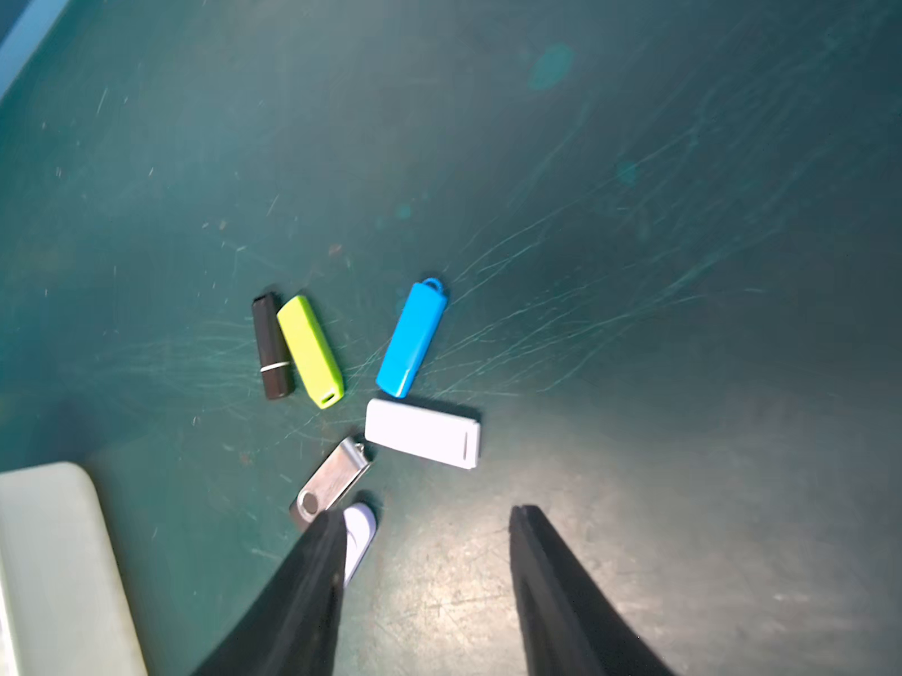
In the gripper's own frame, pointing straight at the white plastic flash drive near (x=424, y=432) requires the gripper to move down.
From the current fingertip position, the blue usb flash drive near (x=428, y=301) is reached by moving 0.00 meters to the right, 0.02 meters up and 0.10 meters forward.
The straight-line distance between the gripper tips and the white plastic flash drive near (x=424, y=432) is 0.09 meters.
